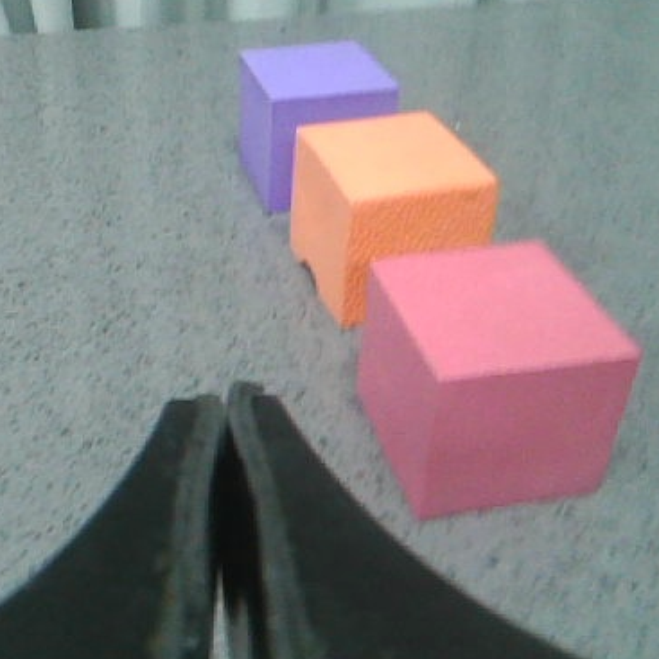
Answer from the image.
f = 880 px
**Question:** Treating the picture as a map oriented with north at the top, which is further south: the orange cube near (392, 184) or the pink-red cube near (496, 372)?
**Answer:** the pink-red cube

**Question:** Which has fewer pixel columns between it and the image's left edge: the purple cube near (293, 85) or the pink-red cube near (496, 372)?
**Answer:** the purple cube

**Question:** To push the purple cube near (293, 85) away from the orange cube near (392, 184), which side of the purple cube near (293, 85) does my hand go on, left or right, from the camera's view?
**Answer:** right

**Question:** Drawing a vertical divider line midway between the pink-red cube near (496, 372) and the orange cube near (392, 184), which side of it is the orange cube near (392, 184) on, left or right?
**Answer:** left

